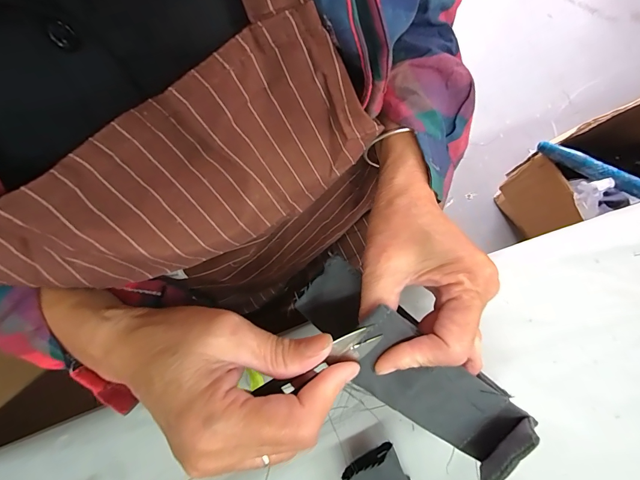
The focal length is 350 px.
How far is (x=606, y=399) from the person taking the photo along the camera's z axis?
0.280 m

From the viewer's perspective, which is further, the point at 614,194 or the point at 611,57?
the point at 611,57

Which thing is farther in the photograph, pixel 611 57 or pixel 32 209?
pixel 611 57

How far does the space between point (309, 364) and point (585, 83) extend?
5.300 feet

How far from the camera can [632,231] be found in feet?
1.062

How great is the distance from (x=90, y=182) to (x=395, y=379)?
17.6cm

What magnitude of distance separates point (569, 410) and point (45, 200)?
1.245 ft

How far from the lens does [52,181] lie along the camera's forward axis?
5.50 inches

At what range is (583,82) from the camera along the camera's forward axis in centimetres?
128.3

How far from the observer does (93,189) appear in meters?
0.153

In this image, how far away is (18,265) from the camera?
0.596ft

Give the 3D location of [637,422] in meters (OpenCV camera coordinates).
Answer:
(0.260, 0.150, 0.273)

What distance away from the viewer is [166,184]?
174mm

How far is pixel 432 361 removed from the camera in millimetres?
169

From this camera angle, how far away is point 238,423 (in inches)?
5.70

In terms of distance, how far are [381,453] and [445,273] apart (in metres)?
0.156

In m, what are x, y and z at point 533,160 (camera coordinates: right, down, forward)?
(0.564, -0.209, 0.906)

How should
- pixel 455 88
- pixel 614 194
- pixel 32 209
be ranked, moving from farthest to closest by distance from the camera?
pixel 614 194 → pixel 455 88 → pixel 32 209

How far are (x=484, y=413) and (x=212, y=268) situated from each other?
0.218 metres

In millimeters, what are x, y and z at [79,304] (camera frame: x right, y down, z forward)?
(-140, 38, 205)

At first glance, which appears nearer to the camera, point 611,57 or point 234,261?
point 234,261

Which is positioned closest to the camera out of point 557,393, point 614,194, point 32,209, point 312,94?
point 32,209

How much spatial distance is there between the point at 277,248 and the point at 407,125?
14.2cm
